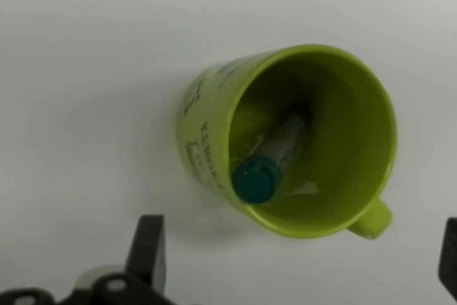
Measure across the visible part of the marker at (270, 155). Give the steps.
True size ≈ 1.6 cm
Endpoints: (259, 145), (286, 170)
Size in the image = √((286 - 259)² + (170 - 145)²) = 37 px
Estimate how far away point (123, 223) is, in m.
0.30
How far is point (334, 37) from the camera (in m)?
0.32
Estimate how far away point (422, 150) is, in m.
0.34
